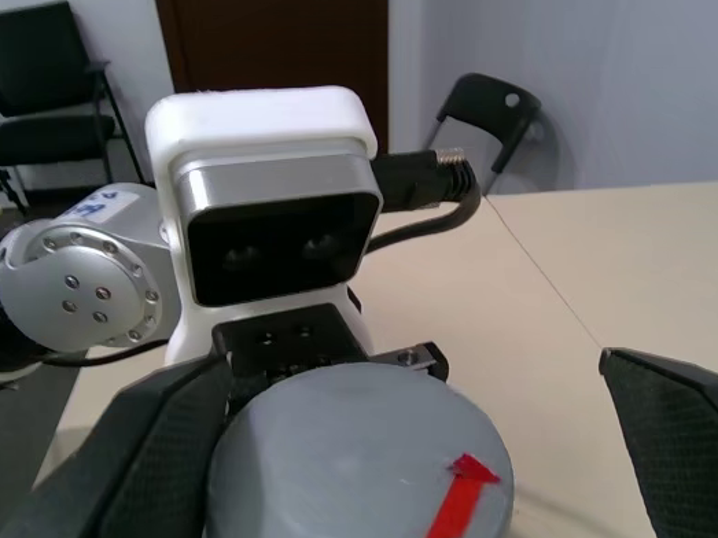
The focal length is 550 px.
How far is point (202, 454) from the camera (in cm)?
8.1
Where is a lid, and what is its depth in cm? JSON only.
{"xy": [353, 504], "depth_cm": 7.3}
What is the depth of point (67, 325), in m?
0.21
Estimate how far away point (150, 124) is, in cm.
10.7
